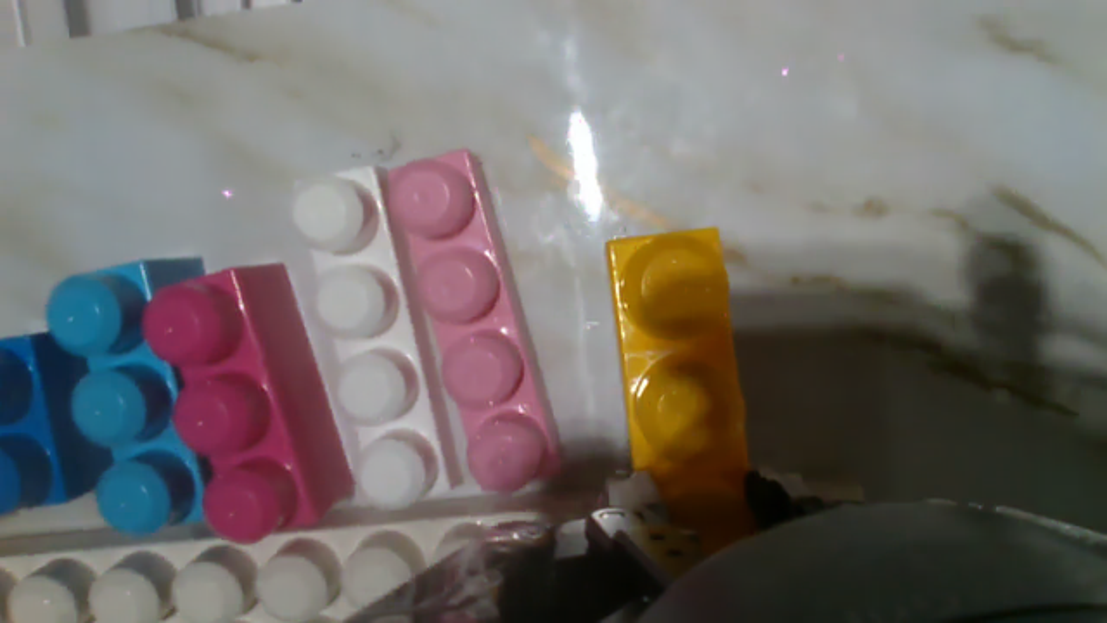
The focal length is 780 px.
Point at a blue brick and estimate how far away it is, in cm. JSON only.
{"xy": [125, 395], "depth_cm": 26.0}
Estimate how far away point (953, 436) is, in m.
0.296
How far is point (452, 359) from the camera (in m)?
0.273
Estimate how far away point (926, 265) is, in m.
0.290
